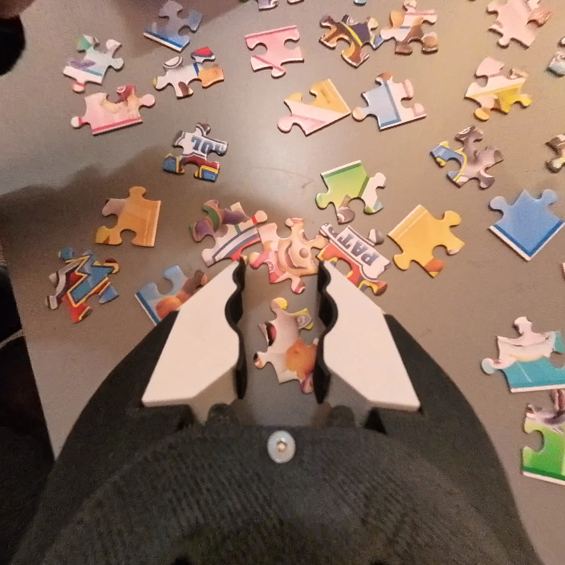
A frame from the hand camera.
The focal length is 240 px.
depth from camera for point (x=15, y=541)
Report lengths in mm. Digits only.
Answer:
153
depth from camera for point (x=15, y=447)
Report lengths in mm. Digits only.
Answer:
187
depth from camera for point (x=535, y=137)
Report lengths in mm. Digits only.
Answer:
168
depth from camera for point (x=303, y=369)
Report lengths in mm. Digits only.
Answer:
146
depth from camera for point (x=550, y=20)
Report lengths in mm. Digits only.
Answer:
183
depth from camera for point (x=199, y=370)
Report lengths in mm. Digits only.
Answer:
70
